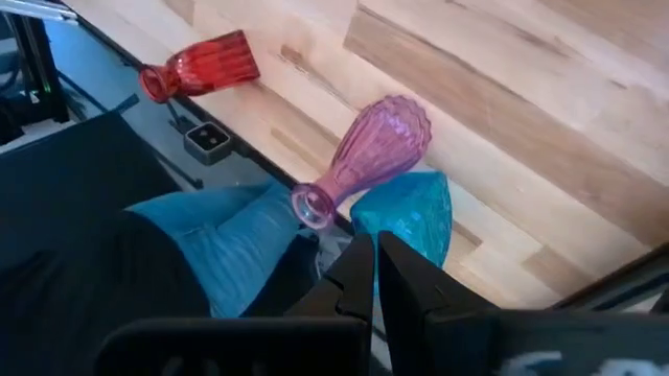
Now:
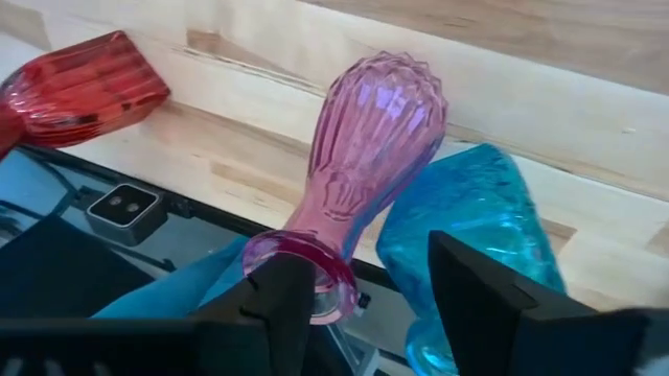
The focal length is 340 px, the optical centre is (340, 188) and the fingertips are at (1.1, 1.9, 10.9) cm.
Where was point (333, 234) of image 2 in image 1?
[334, 193]
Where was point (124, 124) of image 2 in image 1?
[225, 87]
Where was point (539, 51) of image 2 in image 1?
[481, 129]
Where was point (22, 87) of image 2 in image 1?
[185, 61]
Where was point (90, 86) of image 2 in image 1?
[217, 66]
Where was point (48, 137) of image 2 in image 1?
[186, 91]
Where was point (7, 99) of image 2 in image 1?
[176, 67]
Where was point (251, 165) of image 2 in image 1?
[297, 138]
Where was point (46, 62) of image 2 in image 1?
[199, 46]
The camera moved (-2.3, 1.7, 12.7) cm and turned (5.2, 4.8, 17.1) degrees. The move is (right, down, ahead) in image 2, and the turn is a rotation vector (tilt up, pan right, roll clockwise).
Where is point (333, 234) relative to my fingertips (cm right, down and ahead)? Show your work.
Match in image 1: (334, 193)
Lens distortion: small, but the point shifts too little to triangulate reliably
Depth by eye ~ 10.2 cm
Right of the camera = (x - centre x) * depth / focal length = (333 - 340) * 10.2 / 340 = -0.2 cm
Down from the camera = (y - centre y) * depth / focal length = (234 - 188) * 10.2 / 340 = 1.4 cm
From the fingertips = (right, down, depth) - fingertips = (-0.2, 1.4, 10.2) - (1.1, 1.9, 10.9) = (-1.3, -0.5, -0.7) cm
Is that point where the fingertips would close? yes
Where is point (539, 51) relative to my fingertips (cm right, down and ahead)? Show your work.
Match in image 1: (481, 129)
Lens distortion: small
Without the rotation = (481, 129) rotated by (-5.2, -4.8, -17.1) degrees = (429, 128)
Shift in x = 429 - 539 = -110 px
Pixels from centre = 429 - 340 = 89 px
Depth = (focal length * move right - pixels from centre * move ahead) / shift = (340 * (-2.3) - 89 * 12.7) / (-110) = (-782 - 1130.3) / (-110) = -1912.3 / (-110) = 17.4 cm
Right of the camera = (x - centre x) * depth / focal length = (539 - 340) * 17.4 / 340 = 10.2 cm
Down from the camera = (y - centre y) * depth / focal length = (51 - 188) * 17.4 / 340 = -7.0 cm
From the fingertips = (right, down, depth) - fingertips = (10.2, -7.0, 17.4) - (1.1, 1.9, 10.9) = (9.1, -8.9, 6.5) cm
Is that point where the fingertips would close? no
